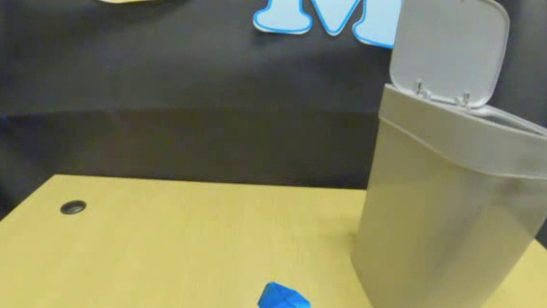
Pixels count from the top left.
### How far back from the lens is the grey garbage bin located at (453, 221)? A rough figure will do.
approx. 248 mm

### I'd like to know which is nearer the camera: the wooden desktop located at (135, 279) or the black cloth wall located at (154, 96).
the wooden desktop

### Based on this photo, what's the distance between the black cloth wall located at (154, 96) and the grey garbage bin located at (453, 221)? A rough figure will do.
approx. 602 mm

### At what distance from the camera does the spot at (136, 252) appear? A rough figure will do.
approx. 458 mm

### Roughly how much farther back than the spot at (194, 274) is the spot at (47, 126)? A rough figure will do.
approx. 188 mm

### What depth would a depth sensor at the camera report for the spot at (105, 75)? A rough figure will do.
approx. 592 mm

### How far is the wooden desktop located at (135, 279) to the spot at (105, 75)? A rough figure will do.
approx. 487 mm

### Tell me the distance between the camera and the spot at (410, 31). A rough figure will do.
approx. 345 mm

